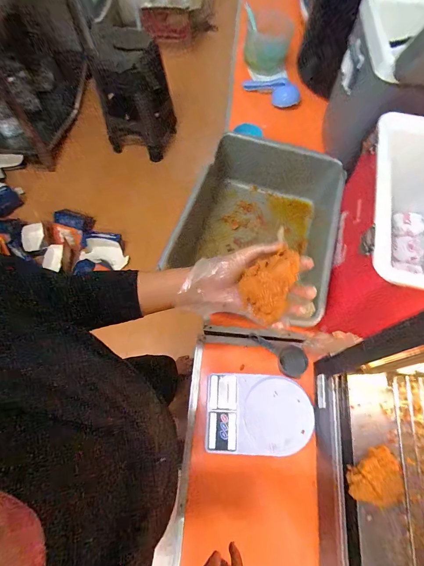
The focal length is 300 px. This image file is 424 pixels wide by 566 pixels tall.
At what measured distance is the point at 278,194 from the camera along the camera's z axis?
86.9cm

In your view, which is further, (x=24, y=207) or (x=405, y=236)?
(x=24, y=207)

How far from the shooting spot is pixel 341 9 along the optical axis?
0.974m

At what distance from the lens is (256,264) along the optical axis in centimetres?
44.3

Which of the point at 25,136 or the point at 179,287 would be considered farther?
the point at 25,136

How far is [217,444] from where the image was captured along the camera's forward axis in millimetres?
598

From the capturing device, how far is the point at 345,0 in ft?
3.153

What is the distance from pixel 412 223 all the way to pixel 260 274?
0.506m

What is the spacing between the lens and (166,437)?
63.2cm

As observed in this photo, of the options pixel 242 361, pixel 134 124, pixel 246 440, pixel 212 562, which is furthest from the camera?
pixel 134 124

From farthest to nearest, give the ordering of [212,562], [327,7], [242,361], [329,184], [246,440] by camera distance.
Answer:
[327,7] → [329,184] → [242,361] → [246,440] → [212,562]

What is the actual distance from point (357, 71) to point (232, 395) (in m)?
0.792

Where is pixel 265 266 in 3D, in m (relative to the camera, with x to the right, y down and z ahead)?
(0.077, -0.024, 0.438)

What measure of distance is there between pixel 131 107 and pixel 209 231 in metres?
1.332

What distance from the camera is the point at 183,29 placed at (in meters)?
2.207

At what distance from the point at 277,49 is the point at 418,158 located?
77.2cm

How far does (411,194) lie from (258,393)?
564 millimetres

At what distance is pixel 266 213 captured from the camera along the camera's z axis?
90.8 centimetres

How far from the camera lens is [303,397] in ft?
2.049

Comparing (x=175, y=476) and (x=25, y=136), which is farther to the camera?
(x=25, y=136)

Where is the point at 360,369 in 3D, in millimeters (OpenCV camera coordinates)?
(270, 158, 554)

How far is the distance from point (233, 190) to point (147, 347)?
0.531 metres

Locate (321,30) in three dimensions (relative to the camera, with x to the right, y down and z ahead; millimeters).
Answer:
(378, -871, 1048)
